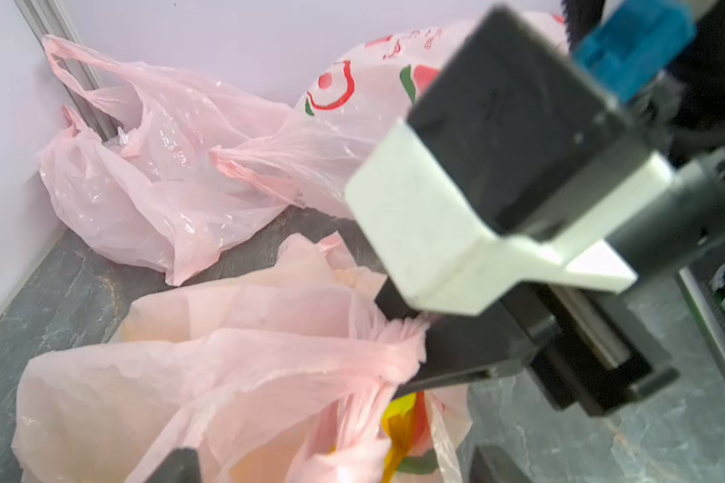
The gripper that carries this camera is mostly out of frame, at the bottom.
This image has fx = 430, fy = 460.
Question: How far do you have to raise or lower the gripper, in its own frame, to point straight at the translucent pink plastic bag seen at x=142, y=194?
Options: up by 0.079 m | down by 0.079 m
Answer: down by 0.079 m

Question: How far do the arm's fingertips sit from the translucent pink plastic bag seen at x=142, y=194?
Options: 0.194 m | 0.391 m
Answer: 0.391 m

